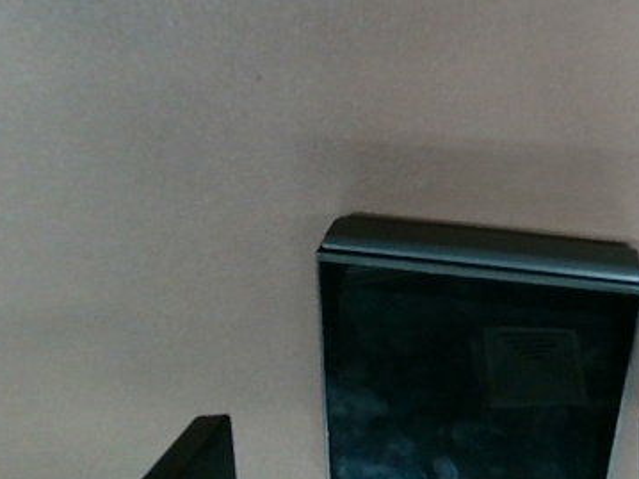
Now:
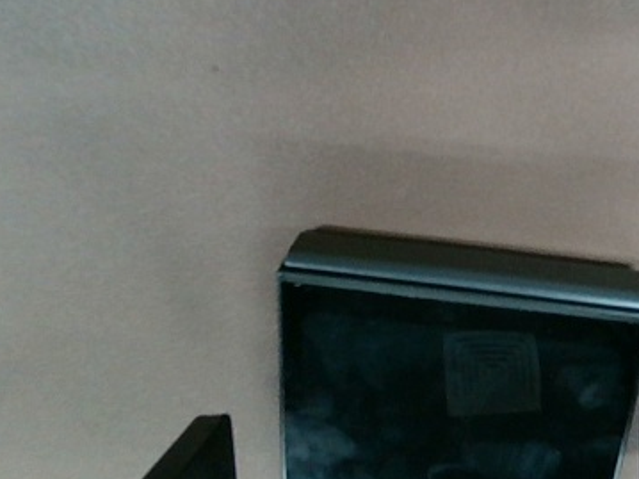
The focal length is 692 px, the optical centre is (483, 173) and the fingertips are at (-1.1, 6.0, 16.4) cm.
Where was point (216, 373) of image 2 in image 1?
[265, 343]
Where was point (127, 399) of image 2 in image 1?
[189, 367]
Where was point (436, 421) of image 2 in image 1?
[458, 383]
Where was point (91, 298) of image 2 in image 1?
[157, 279]
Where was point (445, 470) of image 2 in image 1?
[467, 427]
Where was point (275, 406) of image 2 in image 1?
[317, 372]
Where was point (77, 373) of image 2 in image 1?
[146, 344]
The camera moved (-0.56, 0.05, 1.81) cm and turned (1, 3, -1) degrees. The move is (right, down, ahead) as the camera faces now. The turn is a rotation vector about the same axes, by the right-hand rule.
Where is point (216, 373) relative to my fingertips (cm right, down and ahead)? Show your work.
In image 1: (265, 343)
Lens distortion: small
Corrected for the turn = (265, 343) rotated by (-1, -3, 1) degrees = (220, 355)
Parallax in y = 355 − 373 = -18 px
Pixels from centre = 355 − 173 = 182 px
Depth = (focal length × move down − pixels from centre × move ahead) ÷ parallax = (692 × 0.05 − 182 × 1.81) ÷ (-18) = (34.6 − 329.42) ÷ (-18) = -294.82 ÷ (-18) = 16.4 cm
Right of the camera = (x − centre x) × depth ÷ focal length = (216 − 483) × 16.4 ÷ 692 = -6.3 cm
Down from the camera = (y − centre y) × depth ÷ focal length = (373 − 173) × 16.4 ÷ 692 = 4.7 cm
From the fingertips = (right, down, depth) − fingertips = (-6.3, 4.7, 16.4) − (-1.1, 6.0, 16.4) = (-5.2, -1.3, 0.0) cm
Between the fingers? no
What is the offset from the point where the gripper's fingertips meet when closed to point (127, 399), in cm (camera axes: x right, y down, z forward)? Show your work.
In image 1: (189, 367)
Lens distortion: small
Corrected for the turn = (189, 367) rotated by (-1, -3, 1) degrees = (140, 379)
Parallax in y = 379 − 399 = -20 px
Pixels from centre = 379 − 173 = 206 px
Depth = (focal length × move down − pixels from centre × move ahead) ÷ parallax = (692 × 0.05 − 206 × 1.81) ÷ (-20) = (34.6 − 372.86) ÷ (-20) = -338.26 ÷ (-20) = 16.9 cm
Right of the camera = (x − centre x) × depth ÷ focal length = (127 − 483) × 16.9 ÷ 692 = -8.7 cm
Down from the camera = (y − centre y) × depth ÷ focal length = (399 − 173) × 16.9 ÷ 692 = 5.5 cm
From the fingertips = (right, down, depth) − fingertips = (-8.7, 5.5, 16.9) − (-1.1, 6.0, 16.4) = (-7.6, -0.5, 0.5) cm
Between the fingers? no
